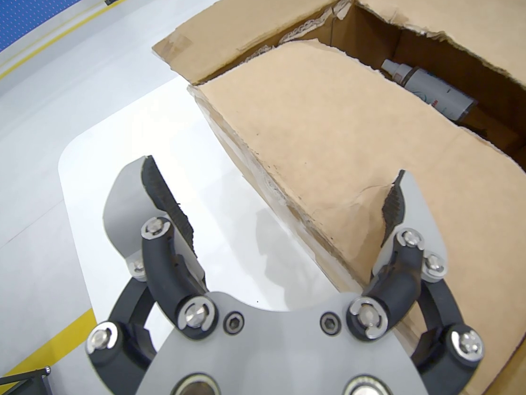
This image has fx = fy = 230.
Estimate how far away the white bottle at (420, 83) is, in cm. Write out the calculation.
Physical size ≈ 12.8 cm
Edge pixels: (384, 62), (468, 113)
Size in pixels = √((468 - 384)² + (113 - 62)²) = 98 px
Distance = focal length × physical size / size in pixels = 230 × 12.8 / 98 = 30.0 cm
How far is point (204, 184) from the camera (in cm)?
30.9
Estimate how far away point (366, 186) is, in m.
0.13
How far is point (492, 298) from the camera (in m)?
0.10
